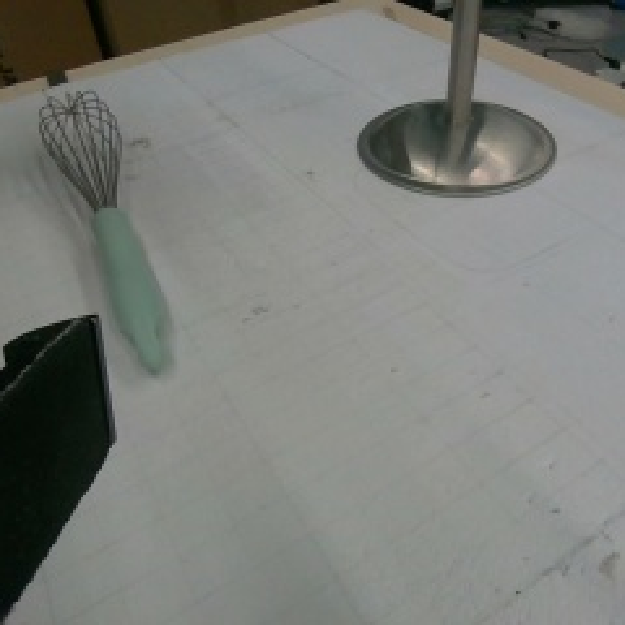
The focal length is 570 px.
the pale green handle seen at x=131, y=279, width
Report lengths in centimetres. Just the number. 2.6
